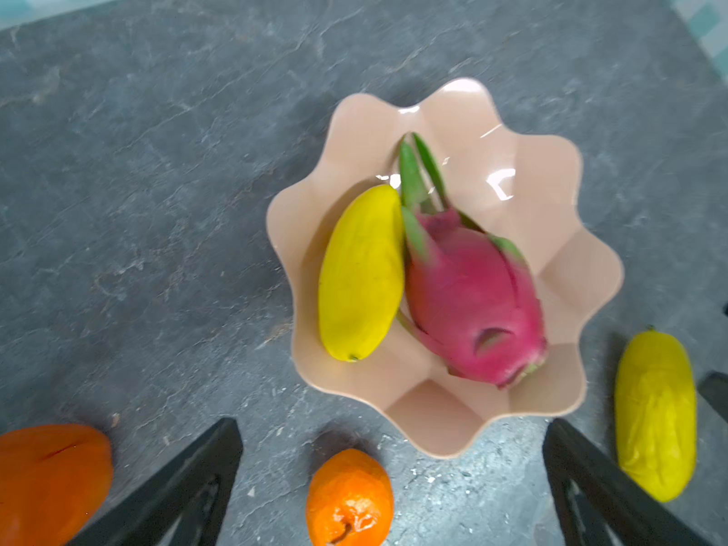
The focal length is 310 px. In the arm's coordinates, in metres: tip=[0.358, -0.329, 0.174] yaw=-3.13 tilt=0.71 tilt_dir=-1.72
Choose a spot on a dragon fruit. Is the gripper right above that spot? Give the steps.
Dragon fruit: at (468, 292)
Where the gripper would land: (363, 388)
Offset right in the image ≈ 0.060 m
Offset up in the image ≈ 0.054 m
Image right, in the arm's axes = (cos(yaw), sin(yaw)) = (cos(-3.13), sin(-3.13)) = (-1.000, -0.012)
Image up, in the arm's axes = (-sin(yaw), cos(yaw)) = (0.012, -1.000)
Move = offset right * image right + offset up * image up = 0.060 * (-1.000, -0.012) + 0.054 * (0.012, -1.000) = (-0.059, -0.055) m
Target = tip + move = (0.358, -0.329) + (-0.059, -0.055) = (0.299, -0.384) m
Distance to move = sqrt((-0.059)^2 + (-0.055)^2) = 0.081 m
Lined up (within 0.02 m)? 0.081 >= 0.02, so no
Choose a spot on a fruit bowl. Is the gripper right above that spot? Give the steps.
Fruit bowl: at (539, 156)
Where the gripper would land: (363, 388)
Offset right in the image ≈ 0.146 m
Offset up in the image ≈ 0.168 m
Image right, in the arm's axes = (cos(yaw), sin(yaw)) = (cos(-3.13), sin(-3.13)) = (-1.000, -0.012)
Image up, in the arm's axes = (-sin(yaw), cos(yaw)) = (0.012, -1.000)
Move = offset right * image right + offset up * image up = 0.146 * (-1.000, -0.012) + 0.168 * (0.012, -1.000) = (-0.144, -0.170) m
Target = tip + move = (0.358, -0.329) + (-0.144, -0.170) = (0.214, -0.499) m
Distance to move = sqrt((-0.144)^2 + (-0.170)^2) = 0.223 m
Lined up (within 0.02 m)? 0.223 >= 0.02, so no
